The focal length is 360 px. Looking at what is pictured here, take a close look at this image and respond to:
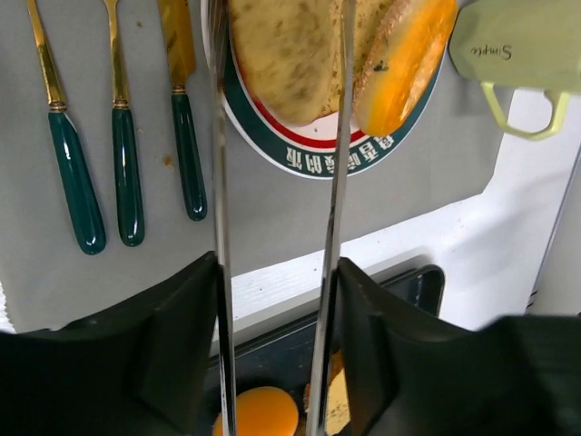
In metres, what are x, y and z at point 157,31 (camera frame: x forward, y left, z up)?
(0.191, 0.072, 0.103)

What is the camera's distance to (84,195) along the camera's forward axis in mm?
193

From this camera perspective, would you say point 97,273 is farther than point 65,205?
Yes

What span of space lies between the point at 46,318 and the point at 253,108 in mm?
176

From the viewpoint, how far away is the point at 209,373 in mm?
308

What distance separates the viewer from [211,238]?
9.98 inches

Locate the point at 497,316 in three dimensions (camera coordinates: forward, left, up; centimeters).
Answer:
(61.7, -36.0, -16.6)

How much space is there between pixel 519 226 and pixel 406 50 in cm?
44.5

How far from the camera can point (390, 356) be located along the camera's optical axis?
0.220 ft

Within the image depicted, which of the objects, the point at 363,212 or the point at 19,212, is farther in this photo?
the point at 363,212

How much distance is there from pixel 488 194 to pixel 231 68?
380mm

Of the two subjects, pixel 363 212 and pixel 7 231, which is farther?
pixel 363 212

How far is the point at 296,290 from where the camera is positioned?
1.083 feet

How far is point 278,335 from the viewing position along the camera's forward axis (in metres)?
0.33

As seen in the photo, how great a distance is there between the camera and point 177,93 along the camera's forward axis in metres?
0.20

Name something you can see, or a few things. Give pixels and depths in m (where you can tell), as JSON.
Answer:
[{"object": "orange ring-shaped bread", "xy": [409, 64]}, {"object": "plate", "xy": [309, 154], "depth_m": 0.256}, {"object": "speckled bread slice", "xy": [282, 55]}]

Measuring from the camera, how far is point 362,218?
12.86 inches

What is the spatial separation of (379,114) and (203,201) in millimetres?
128
